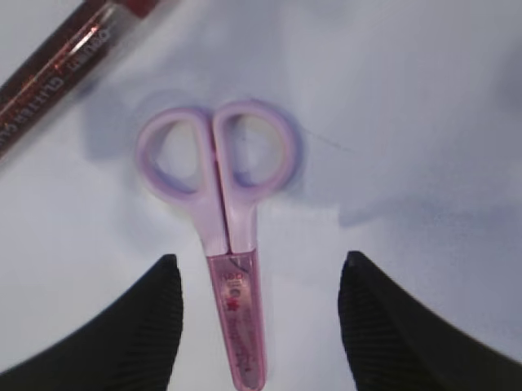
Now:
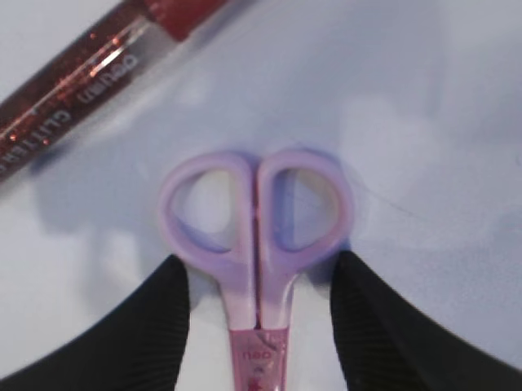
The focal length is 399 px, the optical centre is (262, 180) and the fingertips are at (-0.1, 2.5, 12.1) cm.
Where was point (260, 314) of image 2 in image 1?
[229, 241]
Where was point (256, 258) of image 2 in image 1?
[220, 194]
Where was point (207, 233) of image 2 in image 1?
[179, 178]
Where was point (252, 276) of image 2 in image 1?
[219, 209]
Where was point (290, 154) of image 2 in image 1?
[237, 103]
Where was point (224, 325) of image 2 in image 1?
[202, 253]
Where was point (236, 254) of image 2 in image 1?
[204, 192]
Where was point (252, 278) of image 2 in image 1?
[219, 210]
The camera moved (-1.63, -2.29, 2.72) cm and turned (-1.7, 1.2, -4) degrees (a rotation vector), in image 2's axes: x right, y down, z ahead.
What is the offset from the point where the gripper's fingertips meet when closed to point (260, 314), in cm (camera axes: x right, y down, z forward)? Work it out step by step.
Same point in image 1: (229, 241)
Lens distortion: small
Without the rotation = (229, 241) rotated by (1.7, -1.2, 4) degrees = (217, 226)
Shift in y = 226 - 314 = -88 px
Pixels from centre = 226 - 180 = 46 px
Depth = (focal length * move down - pixels from centre * move ahead) / shift = (399 * (-2.29) - 46 * 2.72) / (-88) = (-913.71 - 125.12) / (-88) = -1038.83 / (-88) = 11.8 cm
Right of the camera = (x - centre x) * depth / focal length = (260 - 262) * 11.8 / 399 = -0.1 cm
Down from the camera = (y - centre y) * depth / focal length = (314 - 180) * 11.8 / 399 = 4.0 cm
Offset = (right, down, depth) - fingertips = (-0.1, 4.0, 11.8) - (-0.1, 2.5, 12.1) = (0.0, 1.5, -0.3) cm
Would the fingertips close on that exact spot? maybe
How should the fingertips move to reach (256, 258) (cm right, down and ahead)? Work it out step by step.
Same point in image 1: (220, 194)
Lens distortion: small
Without the rotation = (220, 194) rotated by (1.7, -1.2, 4) degrees = (211, 179)
Shift in y = 179 - 258 = -79 px
Pixels from centre = 179 - 180 = -1 px
Depth = (focal length * move down - pixels from centre * move ahead) / shift = (399 * (-2.29) - (-1) * 2.72) / (-79) = (-913.71 - (-2.72)) / (-79) = -910.99 / (-79) = 11.5 cm
Right of the camera = (x - centre x) * depth / focal length = (256 - 262) * 11.5 / 399 = -0.2 cm
Down from the camera = (y - centre y) * depth / focal length = (258 - 180) * 11.5 / 399 = 2.2 cm
Offset = (right, down, depth) - fingertips = (-0.2, 2.2, 11.5) - (-0.1, 2.5, 12.1) = (-0.1, -0.3, -0.6) cm
Would the fingertips close on that exact spot? yes
